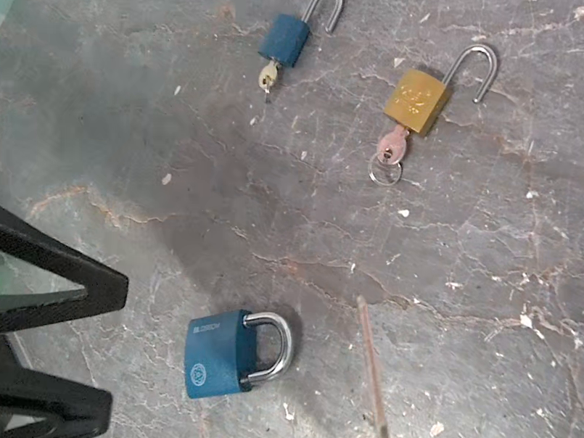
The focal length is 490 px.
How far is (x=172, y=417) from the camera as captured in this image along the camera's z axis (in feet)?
0.918

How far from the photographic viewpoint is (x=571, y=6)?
0.193 meters

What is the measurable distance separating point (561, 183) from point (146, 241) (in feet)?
0.817

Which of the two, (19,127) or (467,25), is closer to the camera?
(467,25)

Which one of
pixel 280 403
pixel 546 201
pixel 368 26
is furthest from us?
pixel 368 26

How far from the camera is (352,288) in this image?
0.228 metres

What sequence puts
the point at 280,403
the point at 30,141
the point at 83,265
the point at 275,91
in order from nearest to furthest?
the point at 83,265 < the point at 280,403 < the point at 275,91 < the point at 30,141

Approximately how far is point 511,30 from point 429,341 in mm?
137

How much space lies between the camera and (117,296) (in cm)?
22.3

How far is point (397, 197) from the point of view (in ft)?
0.738

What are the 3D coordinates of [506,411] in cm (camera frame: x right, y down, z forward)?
(8.2, 6.9, 17.1)

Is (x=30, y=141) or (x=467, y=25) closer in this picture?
(x=467, y=25)

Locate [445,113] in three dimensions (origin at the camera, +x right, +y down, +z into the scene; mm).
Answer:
(73, -47, 220)

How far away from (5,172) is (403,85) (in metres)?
0.375

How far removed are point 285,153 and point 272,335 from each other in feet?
0.304

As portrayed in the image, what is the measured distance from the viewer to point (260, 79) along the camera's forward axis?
0.972 ft

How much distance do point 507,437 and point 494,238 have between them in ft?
0.240

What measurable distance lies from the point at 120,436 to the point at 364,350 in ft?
0.537

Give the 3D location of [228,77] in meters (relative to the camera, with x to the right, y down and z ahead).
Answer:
(-0.036, -0.083, 0.325)

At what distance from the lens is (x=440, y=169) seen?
214 millimetres

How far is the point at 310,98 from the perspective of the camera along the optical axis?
0.905 feet

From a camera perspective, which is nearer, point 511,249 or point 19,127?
point 511,249

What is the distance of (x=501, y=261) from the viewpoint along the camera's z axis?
18.6cm
